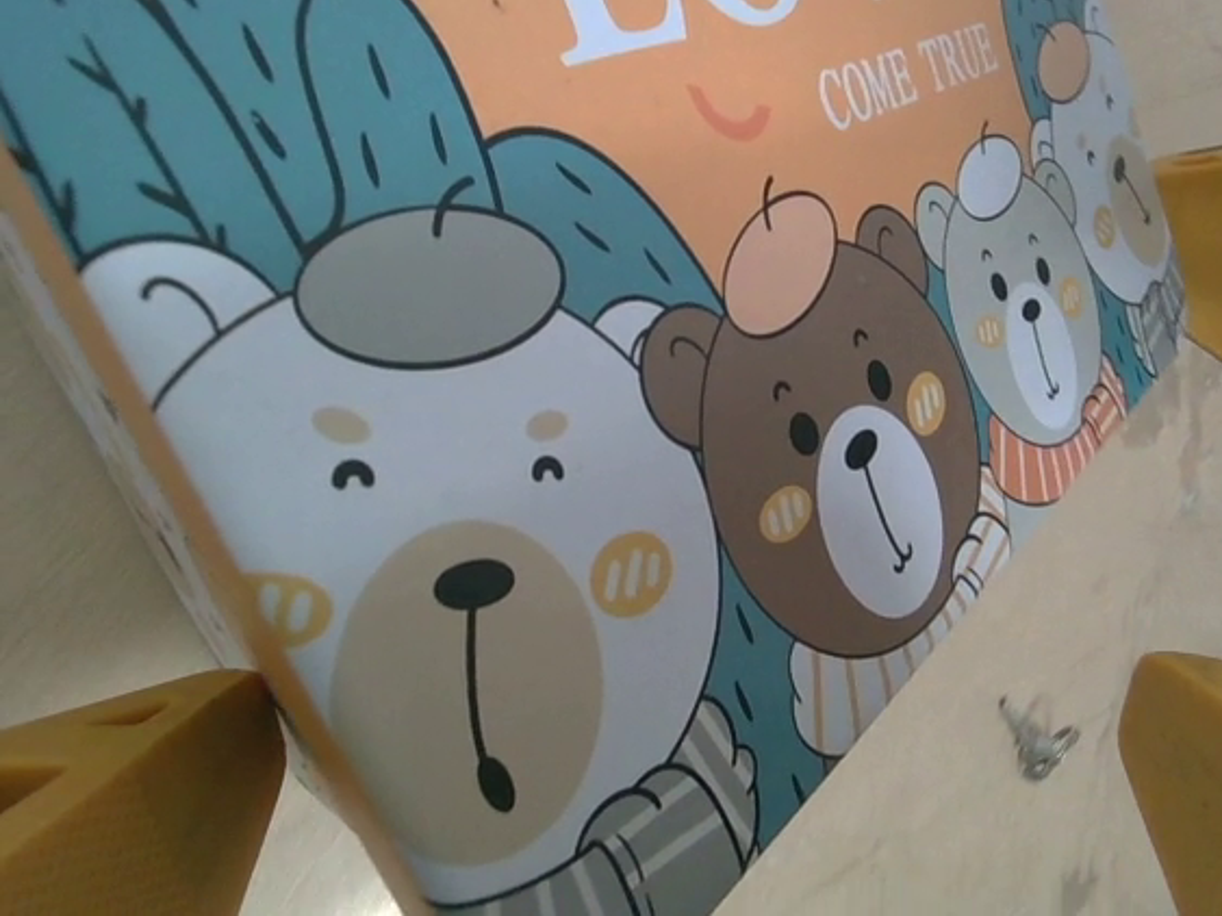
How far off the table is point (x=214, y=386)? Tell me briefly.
Point (x=214, y=386) is 7.3 cm above the table.

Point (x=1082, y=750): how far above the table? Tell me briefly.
Relative to the table, the height of point (x=1082, y=750) is 0.0 cm.

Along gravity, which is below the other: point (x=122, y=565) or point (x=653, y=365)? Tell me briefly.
The one that's lower is point (x=122, y=565).

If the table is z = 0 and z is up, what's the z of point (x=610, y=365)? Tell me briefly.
Relative to the table, the height of point (x=610, y=365) is 7.6 cm.

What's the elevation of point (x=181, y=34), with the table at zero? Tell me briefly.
Relative to the table, the height of point (x=181, y=34) is 7.3 cm.

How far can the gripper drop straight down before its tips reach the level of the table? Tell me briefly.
The fingertips are 6.5 cm off the table.

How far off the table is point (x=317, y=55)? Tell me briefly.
Relative to the table, the height of point (x=317, y=55) is 7.4 cm.

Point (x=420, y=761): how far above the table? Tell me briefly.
Relative to the table, the height of point (x=420, y=761) is 7.4 cm.

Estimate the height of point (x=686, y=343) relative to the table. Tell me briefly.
Measured up from the table, point (x=686, y=343) is at 7.6 cm.

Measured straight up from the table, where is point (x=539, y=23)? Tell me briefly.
Point (x=539, y=23) is 7.6 cm above the table.

